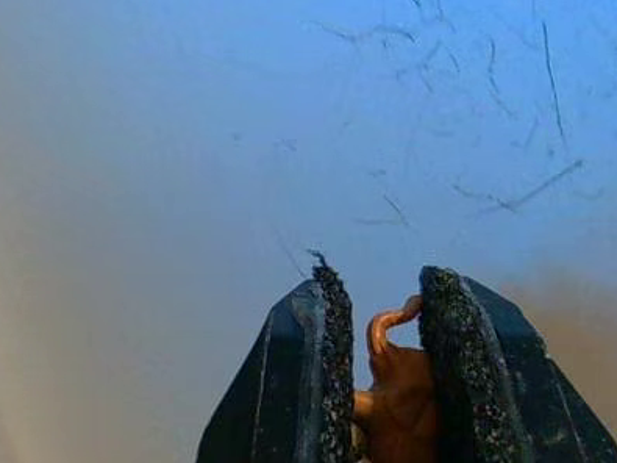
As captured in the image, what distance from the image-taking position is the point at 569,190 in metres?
0.12

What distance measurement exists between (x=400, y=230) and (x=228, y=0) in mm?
79

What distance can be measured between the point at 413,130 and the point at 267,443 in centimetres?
9.3

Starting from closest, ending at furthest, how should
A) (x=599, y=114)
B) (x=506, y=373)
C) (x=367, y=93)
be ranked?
(x=506, y=373)
(x=599, y=114)
(x=367, y=93)

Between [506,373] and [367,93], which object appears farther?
[367,93]

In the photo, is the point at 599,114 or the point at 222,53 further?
the point at 222,53

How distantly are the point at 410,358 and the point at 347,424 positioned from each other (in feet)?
0.08

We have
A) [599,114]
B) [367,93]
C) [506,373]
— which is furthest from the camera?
[367,93]

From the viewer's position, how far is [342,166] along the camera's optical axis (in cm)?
16.7

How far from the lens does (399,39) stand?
0.14 metres

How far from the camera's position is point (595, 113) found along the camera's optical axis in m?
0.12

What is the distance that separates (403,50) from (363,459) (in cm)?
8.9

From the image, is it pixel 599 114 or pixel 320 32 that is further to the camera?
pixel 320 32

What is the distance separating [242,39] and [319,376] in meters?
0.12

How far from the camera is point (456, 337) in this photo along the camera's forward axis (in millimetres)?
90

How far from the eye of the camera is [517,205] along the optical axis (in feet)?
0.44

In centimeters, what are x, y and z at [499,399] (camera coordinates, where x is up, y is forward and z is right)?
(-2.1, 7.8, 2.3)

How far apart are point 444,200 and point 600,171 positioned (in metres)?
0.04

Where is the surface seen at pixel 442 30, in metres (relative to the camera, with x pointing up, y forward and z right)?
(0.042, 0.132, 0.028)

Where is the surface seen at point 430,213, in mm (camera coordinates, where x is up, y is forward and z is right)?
(4, 152, 29)

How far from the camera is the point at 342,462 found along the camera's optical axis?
0.07m

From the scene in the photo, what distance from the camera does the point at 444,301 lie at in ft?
0.32

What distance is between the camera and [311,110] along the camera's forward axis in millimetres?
168
